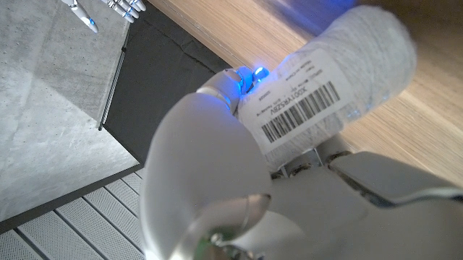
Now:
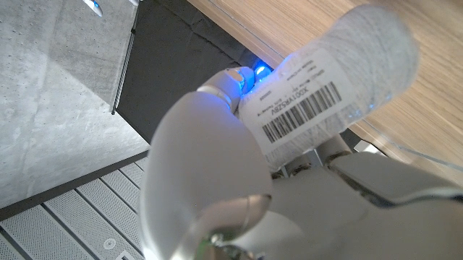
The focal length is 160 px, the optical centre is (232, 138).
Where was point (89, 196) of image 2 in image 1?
[70, 218]
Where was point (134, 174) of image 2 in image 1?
[121, 191]
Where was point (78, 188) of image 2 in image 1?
[58, 208]
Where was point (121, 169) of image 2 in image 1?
[106, 186]
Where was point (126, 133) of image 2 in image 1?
[113, 148]
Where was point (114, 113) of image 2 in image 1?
[101, 128]
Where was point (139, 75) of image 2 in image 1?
[129, 91]
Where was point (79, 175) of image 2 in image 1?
[60, 194]
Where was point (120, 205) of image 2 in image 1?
[104, 225]
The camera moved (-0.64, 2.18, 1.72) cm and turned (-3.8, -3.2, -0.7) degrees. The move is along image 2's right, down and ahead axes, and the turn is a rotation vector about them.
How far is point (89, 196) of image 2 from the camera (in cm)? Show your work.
In image 1: (70, 218)
Lens distortion: small, but non-square pixels can throw off triangulation
Estimated depth ≈ 133.8 cm
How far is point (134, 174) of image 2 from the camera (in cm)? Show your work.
In image 1: (121, 191)
Lens distortion: small
With the camera's turn undone = (121, 191) rotated by (3.8, 3.2, 0.7) degrees = (135, 177)
Disparity in y = 177 − 174 = 3 px, too small to triangulate
Estimated depth ≈ 175.2 cm
